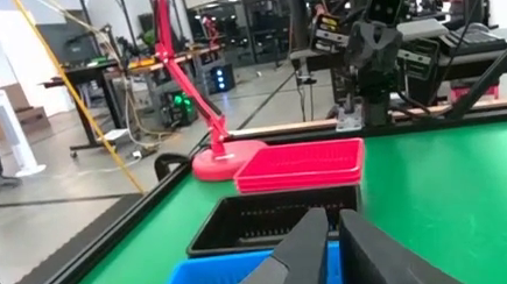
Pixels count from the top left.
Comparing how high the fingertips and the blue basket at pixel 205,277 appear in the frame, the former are higher.
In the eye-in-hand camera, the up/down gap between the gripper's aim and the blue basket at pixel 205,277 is 13.6 centimetres down.
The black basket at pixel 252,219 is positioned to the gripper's left.
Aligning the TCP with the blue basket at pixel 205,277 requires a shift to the left.
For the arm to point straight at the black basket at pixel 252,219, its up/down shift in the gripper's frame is 14.8 centimetres down.
